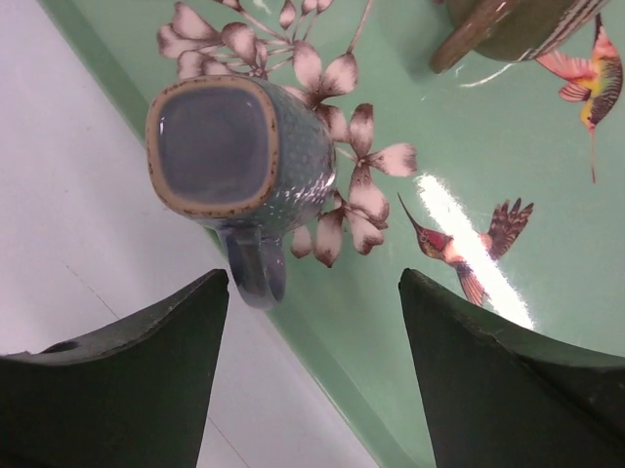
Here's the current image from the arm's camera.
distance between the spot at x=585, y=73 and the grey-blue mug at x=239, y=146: 0.18 m
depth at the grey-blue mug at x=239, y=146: 0.11 m
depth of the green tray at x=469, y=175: 0.19 m
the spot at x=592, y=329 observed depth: 0.19 m
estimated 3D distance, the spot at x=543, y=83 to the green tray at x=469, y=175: 0.06 m
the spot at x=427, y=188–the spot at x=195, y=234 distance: 0.12 m
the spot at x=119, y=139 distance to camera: 0.21 m
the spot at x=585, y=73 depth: 0.18 m
